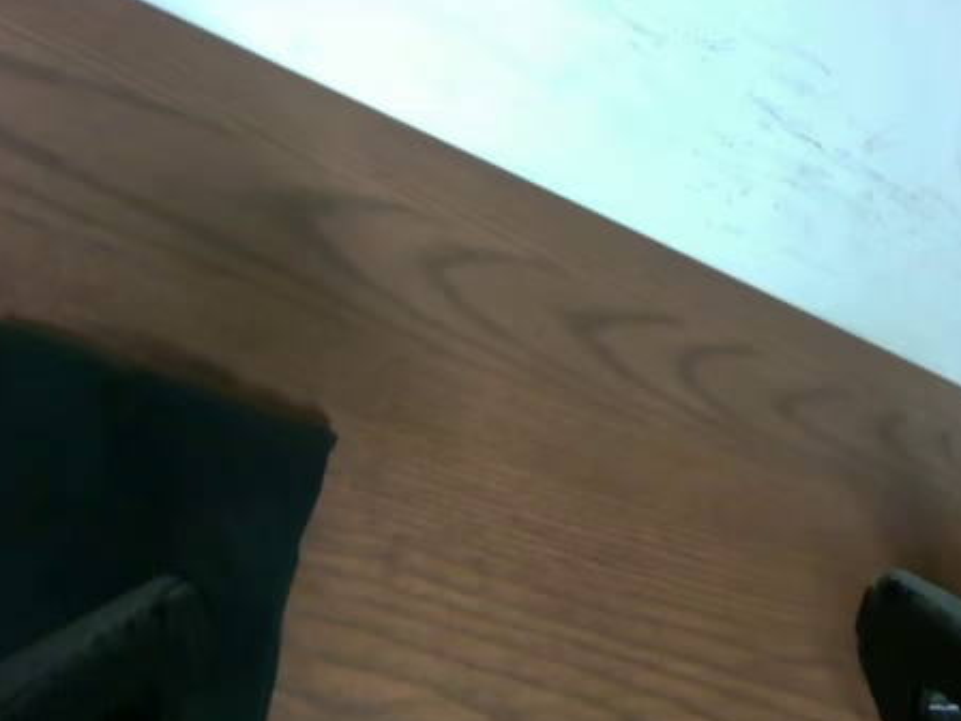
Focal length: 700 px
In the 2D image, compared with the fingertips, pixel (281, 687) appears lower.
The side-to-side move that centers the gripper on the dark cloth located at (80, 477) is 0.179 m left.
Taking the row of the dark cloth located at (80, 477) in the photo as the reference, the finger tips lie below it.
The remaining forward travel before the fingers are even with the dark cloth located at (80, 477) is 0.153 m.
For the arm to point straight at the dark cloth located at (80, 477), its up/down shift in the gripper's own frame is 0.088 m down.
